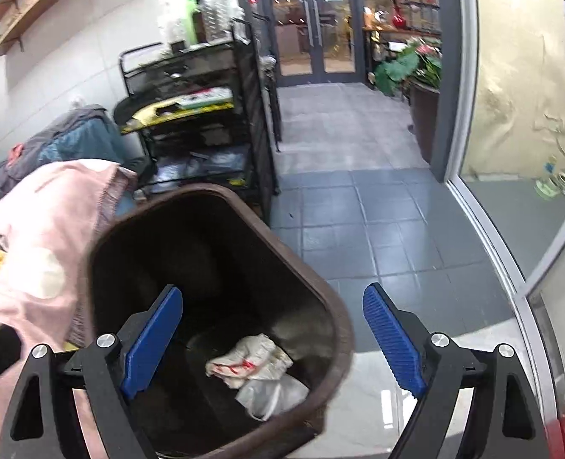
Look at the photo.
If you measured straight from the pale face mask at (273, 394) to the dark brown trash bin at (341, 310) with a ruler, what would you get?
About 256 mm
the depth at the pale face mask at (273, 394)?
About 343 mm
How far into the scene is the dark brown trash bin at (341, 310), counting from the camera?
About 185 mm
